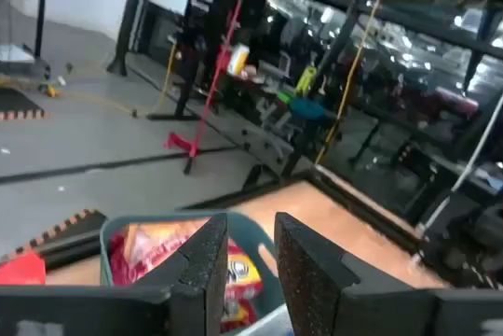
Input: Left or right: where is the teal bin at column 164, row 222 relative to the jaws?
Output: left
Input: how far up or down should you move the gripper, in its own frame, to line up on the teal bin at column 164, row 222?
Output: 11.2 centimeters down
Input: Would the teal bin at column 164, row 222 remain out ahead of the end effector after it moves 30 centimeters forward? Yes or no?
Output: no
